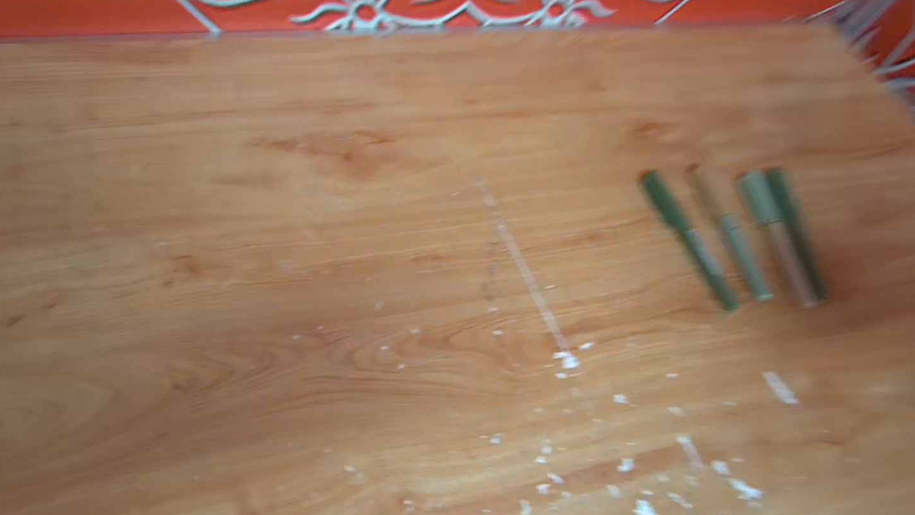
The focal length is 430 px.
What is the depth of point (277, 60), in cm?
42.9
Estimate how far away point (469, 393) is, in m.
0.307
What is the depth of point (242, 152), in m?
0.374
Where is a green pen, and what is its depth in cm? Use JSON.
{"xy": [656, 190], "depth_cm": 41.3}
